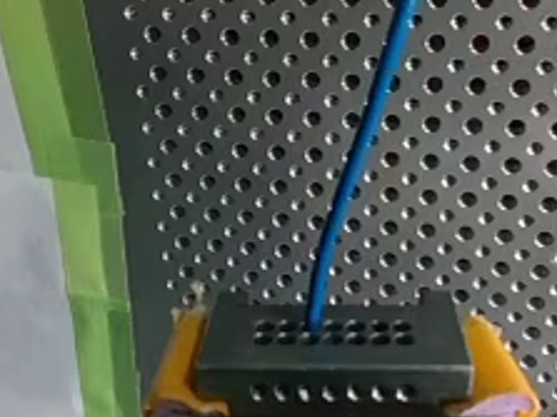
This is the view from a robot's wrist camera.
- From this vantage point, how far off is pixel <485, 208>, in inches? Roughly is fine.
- approximately 15 inches
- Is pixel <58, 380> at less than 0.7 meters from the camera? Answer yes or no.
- yes
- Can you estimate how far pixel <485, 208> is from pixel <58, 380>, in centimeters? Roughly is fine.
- approximately 31 centimeters
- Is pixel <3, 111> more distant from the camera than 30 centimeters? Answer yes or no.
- yes
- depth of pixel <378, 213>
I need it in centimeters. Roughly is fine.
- approximately 40 centimeters
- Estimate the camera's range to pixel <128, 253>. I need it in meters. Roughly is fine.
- approximately 0.45 meters
